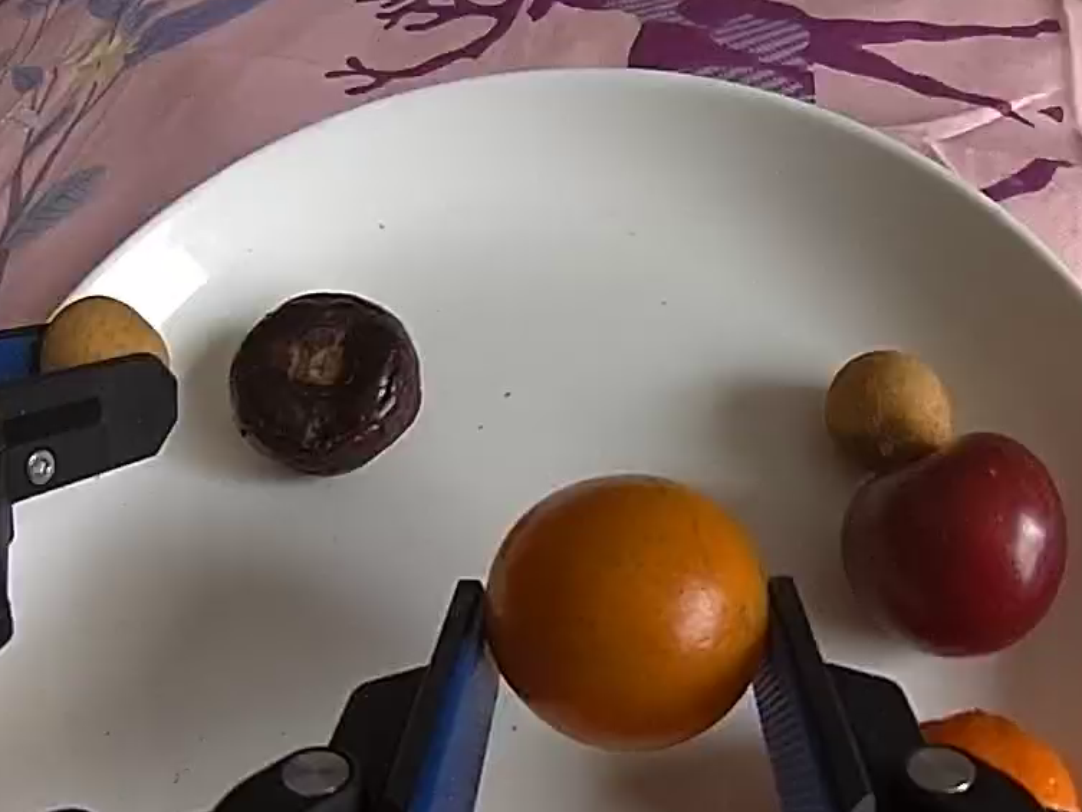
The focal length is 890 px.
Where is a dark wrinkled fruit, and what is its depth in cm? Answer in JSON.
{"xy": [325, 383], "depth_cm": 17.2}
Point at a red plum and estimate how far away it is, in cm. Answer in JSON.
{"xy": [954, 545], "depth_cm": 13.3}
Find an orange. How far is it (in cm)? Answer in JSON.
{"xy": [627, 631], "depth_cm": 9.9}
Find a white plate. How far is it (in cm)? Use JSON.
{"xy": [1075, 378], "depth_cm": 16.1}
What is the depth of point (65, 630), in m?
0.157
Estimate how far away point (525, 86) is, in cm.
20.6
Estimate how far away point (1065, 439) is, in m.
0.160
